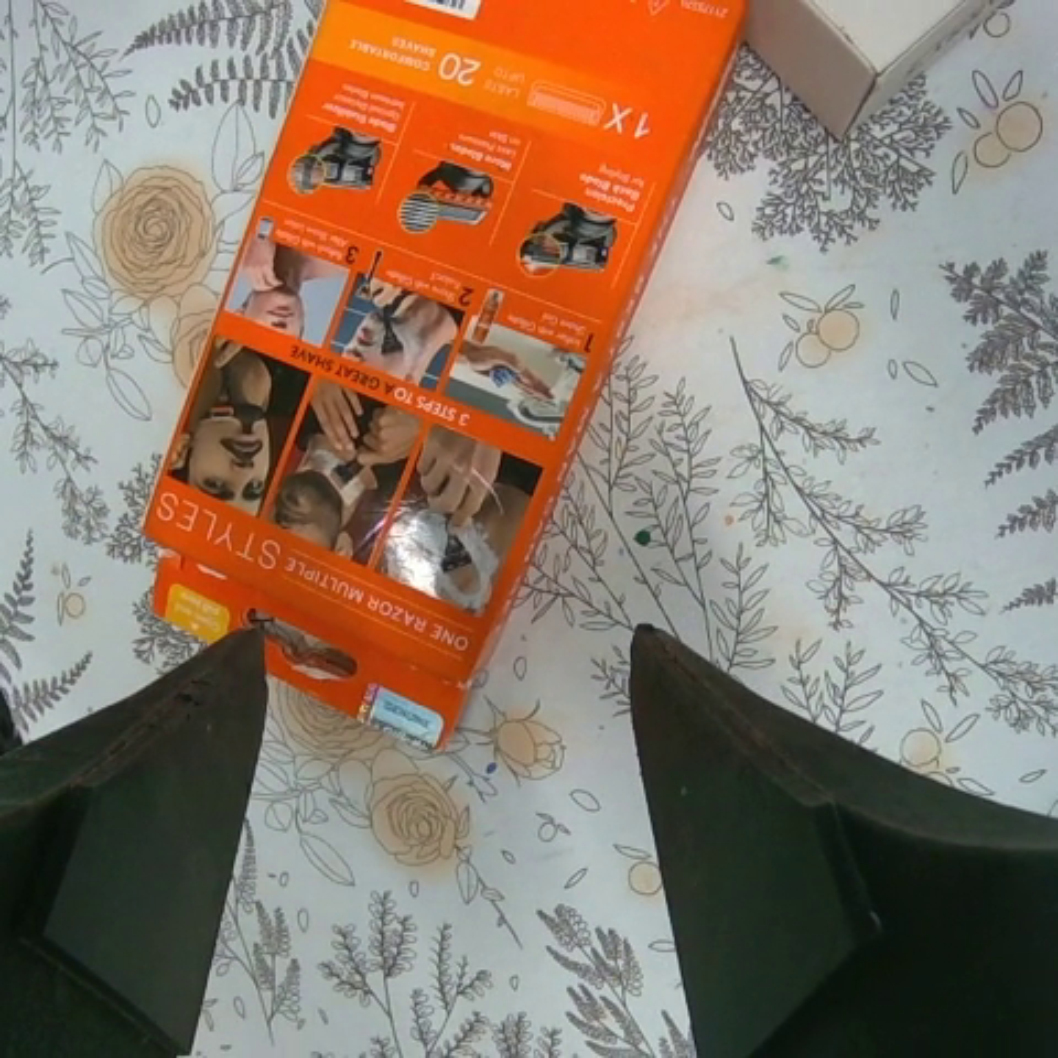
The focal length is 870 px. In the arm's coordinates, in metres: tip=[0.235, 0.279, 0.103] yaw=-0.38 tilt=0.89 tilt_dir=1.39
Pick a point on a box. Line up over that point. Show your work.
Box: pixel (843, 54)
Spot straight below the gripper: (524, 610)
Gap right in the image ≈ 0.073 m
Gap up in the image ≈ 0.122 m
Image right, in the arm's axes = (cos(yaw), sin(yaw)) = (cos(-0.38), sin(-0.38)) = (0.929, -0.371)
Image up, in the arm's axes = (-sin(yaw), cos(yaw)) = (0.371, 0.929)
Move = gap right × image right + gap up × image up = 0.073 × (0.929, -0.371) + 0.122 × (0.371, 0.929) = (0.113, 0.086) m
New position = tip + move = (0.235, 0.279) + (0.113, 0.086) = (0.348, 0.365) m
Distance to move = √(0.113² + 0.086²) = 0.142 m
Lined up before the move (within 0.02 m)? 0.142 ≥ 0.02, so no
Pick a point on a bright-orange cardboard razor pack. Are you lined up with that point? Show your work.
Bright-orange cardboard razor pack: pixel (477, 181)
Spot straight below the gripper: (524, 610)
Gap right in the image ≈ -0.007 m
Gap up in the image ≈ 0.105 m
Image right, in the arm's axes = (cos(yaw), sin(yaw)) = (cos(-0.38), sin(-0.38)) = (0.929, -0.371)
Image up, in the arm's axes = (-sin(yaw), cos(yaw)) = (0.371, 0.929)
Move = gap right × image right + gap up × image up = -0.007 × (0.929, -0.371) + 0.105 × (0.371, 0.929) = (0.032, 0.100) m
New position = tip + move = (0.235, 0.279) + (0.032, 0.100) = (0.267, 0.379) m
Distance to move = √(0.032² + 0.100²) = 0.105 m
Lined up (within 0.02 m)? 0.105 ≥ 0.02, so no
